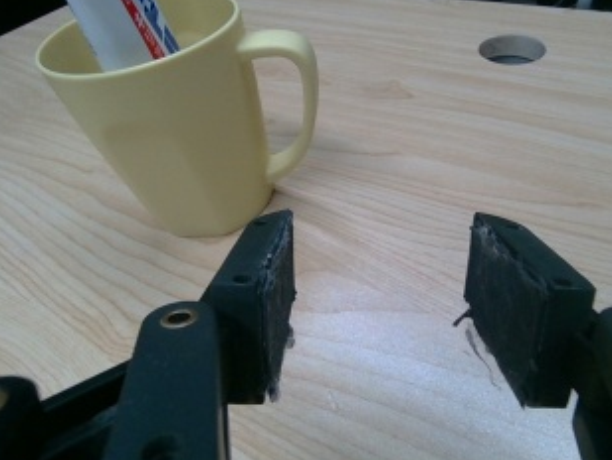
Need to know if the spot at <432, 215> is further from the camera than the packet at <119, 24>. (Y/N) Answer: Y
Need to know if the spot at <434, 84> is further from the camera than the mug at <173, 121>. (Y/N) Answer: Y
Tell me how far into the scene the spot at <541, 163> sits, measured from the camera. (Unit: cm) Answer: I'd estimate 23.1 centimeters.
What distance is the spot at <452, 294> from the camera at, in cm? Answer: 18.8 centimeters.
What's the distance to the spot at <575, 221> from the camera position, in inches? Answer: The spot at <575, 221> sits about 7.9 inches away.
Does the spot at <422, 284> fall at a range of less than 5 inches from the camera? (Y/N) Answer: N
